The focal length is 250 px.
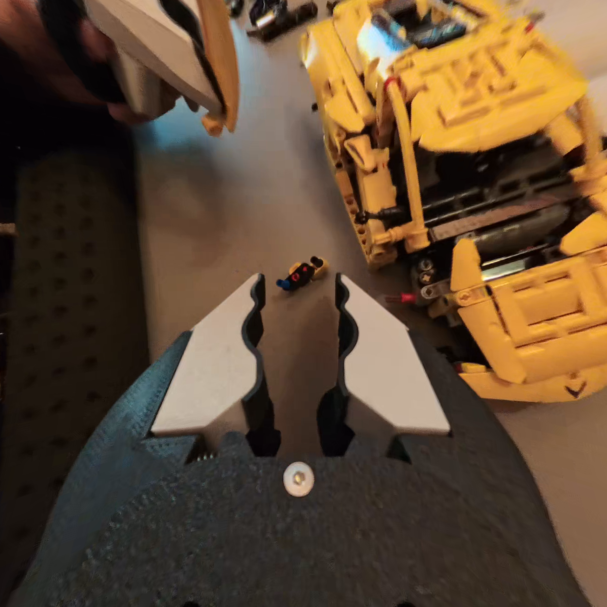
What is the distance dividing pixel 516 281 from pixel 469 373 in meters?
0.047

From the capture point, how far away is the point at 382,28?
14.0 cm

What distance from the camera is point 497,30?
119mm

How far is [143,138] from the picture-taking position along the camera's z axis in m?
0.233

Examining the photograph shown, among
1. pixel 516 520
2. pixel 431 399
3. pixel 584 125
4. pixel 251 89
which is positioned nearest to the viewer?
pixel 516 520

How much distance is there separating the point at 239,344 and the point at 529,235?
13.9 cm

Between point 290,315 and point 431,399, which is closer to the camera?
point 431,399

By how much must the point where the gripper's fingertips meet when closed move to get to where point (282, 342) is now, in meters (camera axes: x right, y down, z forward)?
(-0.013, 0.041, 0.016)

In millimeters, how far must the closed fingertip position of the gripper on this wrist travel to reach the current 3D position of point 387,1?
182

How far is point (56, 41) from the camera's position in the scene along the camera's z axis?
12.7 cm

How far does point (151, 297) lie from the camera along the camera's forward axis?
19.2 centimetres

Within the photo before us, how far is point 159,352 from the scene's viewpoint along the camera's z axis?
0.181 metres

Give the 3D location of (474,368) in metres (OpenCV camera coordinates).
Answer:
(0.078, 0.030, 0.116)

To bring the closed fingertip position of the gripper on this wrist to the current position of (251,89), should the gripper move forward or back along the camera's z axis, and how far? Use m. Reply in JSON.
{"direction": "forward", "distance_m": 0.073}

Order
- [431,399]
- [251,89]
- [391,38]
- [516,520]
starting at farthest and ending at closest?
[251,89] → [391,38] → [431,399] → [516,520]

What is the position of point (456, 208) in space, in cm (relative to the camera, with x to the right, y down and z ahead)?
(7.7, -4.8, 12.8)

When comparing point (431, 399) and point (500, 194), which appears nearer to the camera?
point (431, 399)

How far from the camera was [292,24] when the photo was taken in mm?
231

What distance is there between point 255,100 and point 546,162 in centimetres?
21.6

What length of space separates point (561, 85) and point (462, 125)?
42mm

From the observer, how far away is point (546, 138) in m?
0.130

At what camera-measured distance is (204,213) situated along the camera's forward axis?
203 millimetres

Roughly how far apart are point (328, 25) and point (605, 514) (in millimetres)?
310

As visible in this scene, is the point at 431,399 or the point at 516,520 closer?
the point at 516,520

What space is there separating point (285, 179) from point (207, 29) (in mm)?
107

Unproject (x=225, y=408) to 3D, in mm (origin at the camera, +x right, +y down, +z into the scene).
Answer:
(-20, 28, 67)

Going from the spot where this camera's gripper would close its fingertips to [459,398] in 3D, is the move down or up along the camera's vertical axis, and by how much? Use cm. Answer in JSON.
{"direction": "down", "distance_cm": 4.1}
